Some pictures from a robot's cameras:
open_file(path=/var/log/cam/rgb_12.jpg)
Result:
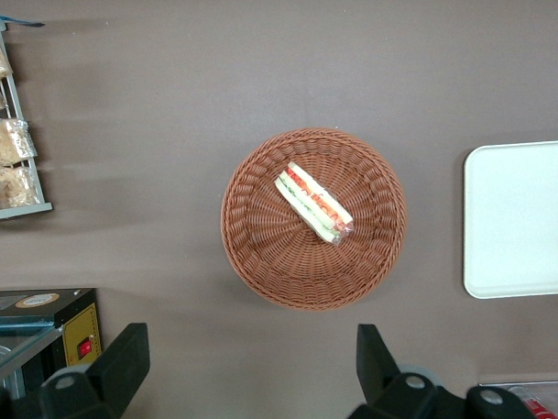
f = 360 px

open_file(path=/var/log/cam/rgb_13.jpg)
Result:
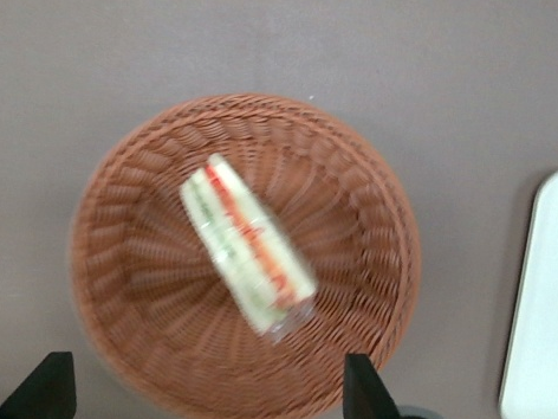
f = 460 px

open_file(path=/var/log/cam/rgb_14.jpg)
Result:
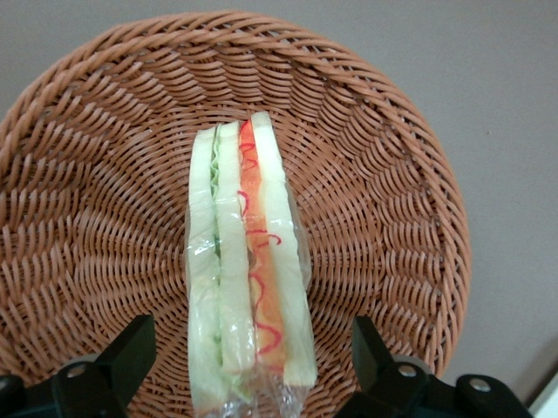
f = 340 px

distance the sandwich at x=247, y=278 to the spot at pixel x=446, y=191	4.8 inches
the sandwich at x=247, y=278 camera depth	5.5 inches
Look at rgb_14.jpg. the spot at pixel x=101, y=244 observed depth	9.3 inches
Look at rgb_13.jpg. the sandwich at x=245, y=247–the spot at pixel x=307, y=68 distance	6.9 inches
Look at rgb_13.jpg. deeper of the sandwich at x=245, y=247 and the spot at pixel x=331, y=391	The spot at pixel x=331, y=391
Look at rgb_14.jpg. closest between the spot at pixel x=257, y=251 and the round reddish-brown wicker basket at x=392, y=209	The spot at pixel x=257, y=251
